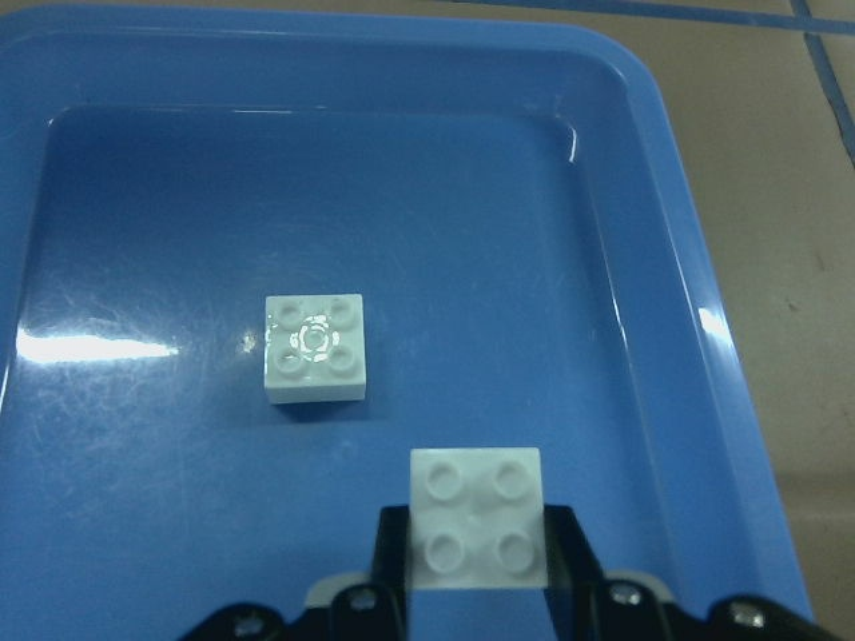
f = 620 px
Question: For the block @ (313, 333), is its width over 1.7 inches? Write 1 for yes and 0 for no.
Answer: 0

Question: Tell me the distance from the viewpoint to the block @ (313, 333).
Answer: 20.2 centimetres.

